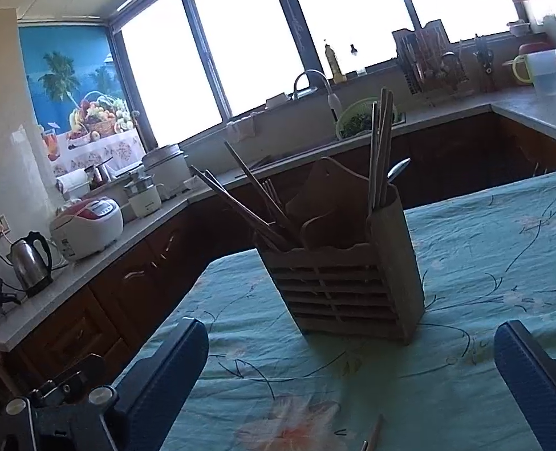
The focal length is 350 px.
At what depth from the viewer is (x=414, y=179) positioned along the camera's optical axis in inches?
52.34

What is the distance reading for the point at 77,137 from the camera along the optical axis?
185.3 cm

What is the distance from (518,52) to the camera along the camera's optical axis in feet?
4.684

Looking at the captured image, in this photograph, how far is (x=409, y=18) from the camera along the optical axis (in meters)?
1.729

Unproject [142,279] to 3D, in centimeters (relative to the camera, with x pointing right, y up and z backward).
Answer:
(-56.2, -21.6, -135.2)

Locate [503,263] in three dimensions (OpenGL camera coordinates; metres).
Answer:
(0.248, -0.045, -0.330)

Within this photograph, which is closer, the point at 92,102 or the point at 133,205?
the point at 133,205

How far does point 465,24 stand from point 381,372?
2129mm

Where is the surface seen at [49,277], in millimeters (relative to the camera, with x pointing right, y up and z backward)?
(-938, -207, -1191)

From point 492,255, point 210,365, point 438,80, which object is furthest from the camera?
point 438,80

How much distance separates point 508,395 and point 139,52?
112.59 inches

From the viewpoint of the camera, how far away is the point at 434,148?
1.255 metres

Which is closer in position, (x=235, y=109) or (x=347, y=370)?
(x=347, y=370)

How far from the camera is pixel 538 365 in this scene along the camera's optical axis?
6.5 centimetres

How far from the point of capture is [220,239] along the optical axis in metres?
1.758

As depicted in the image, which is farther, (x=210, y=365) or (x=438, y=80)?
(x=438, y=80)

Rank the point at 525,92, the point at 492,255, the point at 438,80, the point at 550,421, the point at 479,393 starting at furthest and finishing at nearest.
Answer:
the point at 438,80, the point at 525,92, the point at 492,255, the point at 479,393, the point at 550,421

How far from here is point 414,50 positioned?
1.497m

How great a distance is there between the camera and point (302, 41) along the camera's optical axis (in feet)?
6.466

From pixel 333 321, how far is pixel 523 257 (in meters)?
0.227

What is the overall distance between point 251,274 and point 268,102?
169.4cm

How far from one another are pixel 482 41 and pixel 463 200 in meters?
1.479

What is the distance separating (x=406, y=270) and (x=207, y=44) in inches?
92.58
